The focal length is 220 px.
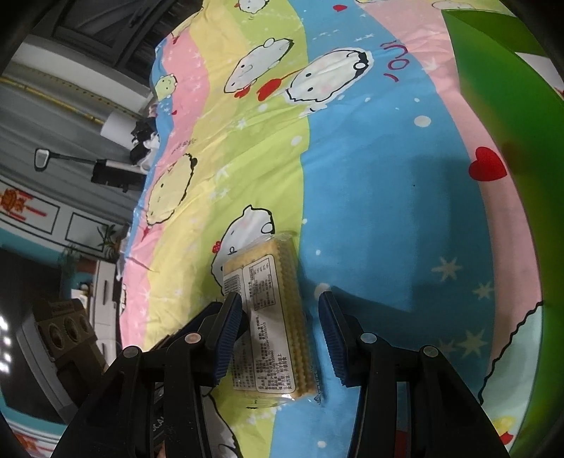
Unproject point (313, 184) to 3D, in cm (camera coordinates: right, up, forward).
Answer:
(2.4, 4.0, 15.0)

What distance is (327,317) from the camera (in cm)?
9.3

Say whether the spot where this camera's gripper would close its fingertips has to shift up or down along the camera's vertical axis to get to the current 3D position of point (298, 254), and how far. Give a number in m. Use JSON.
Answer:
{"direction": "up", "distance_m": 0.028}

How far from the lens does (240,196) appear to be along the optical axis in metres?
0.198

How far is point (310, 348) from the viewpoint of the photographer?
0.372ft

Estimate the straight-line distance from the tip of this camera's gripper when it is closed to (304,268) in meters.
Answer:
0.025

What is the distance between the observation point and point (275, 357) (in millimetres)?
107

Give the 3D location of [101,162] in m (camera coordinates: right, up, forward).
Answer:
(-1.045, 0.463, 0.887)

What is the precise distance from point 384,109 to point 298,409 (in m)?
0.212

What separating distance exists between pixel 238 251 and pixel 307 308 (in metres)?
0.080

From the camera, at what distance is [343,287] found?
11.5 centimetres

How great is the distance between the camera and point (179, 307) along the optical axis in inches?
8.40

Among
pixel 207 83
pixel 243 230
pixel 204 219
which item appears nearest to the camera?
pixel 243 230

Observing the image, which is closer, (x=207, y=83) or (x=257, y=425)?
(x=257, y=425)

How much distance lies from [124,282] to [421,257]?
43.0cm

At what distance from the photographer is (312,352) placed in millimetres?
112

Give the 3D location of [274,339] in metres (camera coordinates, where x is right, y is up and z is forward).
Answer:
(-0.003, -0.054, 0.111)

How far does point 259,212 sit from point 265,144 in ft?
0.247

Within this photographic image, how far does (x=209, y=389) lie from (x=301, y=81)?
32.1 cm

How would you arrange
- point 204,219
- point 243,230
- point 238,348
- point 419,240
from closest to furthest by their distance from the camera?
point 419,240, point 238,348, point 243,230, point 204,219

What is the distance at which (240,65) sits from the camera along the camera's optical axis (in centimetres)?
33.2

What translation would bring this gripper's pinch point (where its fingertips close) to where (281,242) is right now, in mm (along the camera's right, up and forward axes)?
(-1, 36, 8)

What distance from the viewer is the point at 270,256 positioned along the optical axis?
0.133 metres

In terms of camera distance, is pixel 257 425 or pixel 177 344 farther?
pixel 257 425

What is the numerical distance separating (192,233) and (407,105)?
244 millimetres

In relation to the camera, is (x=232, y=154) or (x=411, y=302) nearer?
(x=411, y=302)

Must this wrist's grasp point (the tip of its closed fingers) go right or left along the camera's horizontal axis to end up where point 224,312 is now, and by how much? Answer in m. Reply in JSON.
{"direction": "left", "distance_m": 0.027}
